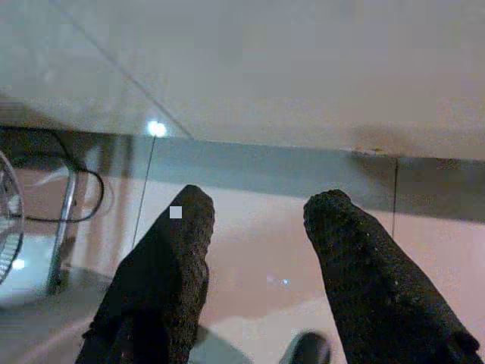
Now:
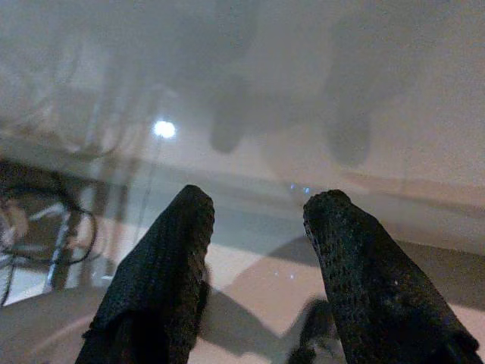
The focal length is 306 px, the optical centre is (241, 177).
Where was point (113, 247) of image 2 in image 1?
[121, 203]
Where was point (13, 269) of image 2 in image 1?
[21, 234]
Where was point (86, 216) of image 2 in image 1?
[92, 177]
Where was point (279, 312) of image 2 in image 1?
[289, 246]
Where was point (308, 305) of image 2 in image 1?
hidden
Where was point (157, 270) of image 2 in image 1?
on the gripper
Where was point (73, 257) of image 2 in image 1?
[82, 216]
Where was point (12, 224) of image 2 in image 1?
[17, 192]
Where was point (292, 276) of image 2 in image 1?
[298, 210]
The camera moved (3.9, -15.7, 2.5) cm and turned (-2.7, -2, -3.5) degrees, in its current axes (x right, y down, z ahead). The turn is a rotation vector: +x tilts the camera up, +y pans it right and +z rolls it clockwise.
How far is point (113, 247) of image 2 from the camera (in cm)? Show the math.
In image 1: (121, 203)
Lens distortion: small
Without the rotation = (121, 203) rotated by (2.7, 2, 3.5) degrees = (133, 181)
Shift in y = 181 - 247 = -66 px
Pixels from centre = 181 - 177 = 4 px
Depth = (focal length * move down - pixels from centre * move ahead) / shift = (306 * (-15.7) - 4 * 2.5) / (-66) = (-4804.2 - 10) / (-66) = -4814.2 / (-66) = 72.9 cm
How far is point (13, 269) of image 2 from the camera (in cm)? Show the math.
In image 1: (21, 234)
Lens distortion: small
Without the rotation = (21, 234) rotated by (2.7, 2, 3.5) degrees = (36, 205)
Shift in y = 205 - 269 = -64 px
Pixels from centre = 205 - 177 = 28 px
Depth = (focal length * move down - pixels from centre * move ahead) / shift = (306 * (-15.7) - 28 * 2.5) / (-64) = (-4804.2 - 70) / (-64) = -4874.2 / (-64) = 76.2 cm
